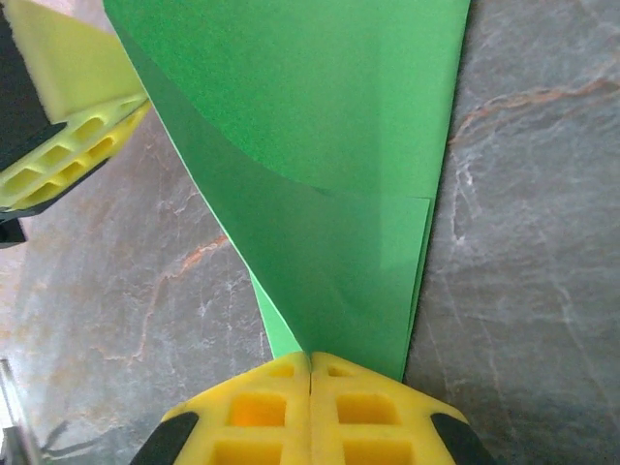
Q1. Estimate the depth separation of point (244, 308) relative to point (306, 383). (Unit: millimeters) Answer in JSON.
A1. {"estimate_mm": 60}

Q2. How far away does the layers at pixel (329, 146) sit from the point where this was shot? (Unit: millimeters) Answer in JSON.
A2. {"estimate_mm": 101}

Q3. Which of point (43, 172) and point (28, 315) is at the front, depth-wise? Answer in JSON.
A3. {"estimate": "point (43, 172)"}

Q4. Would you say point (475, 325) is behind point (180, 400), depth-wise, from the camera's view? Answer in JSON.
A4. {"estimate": false}

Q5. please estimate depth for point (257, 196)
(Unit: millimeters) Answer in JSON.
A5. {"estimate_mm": 108}

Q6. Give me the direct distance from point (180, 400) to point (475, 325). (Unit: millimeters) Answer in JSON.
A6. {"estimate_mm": 131}

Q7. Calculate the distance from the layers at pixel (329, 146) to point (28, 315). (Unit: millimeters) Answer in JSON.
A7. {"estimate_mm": 510}

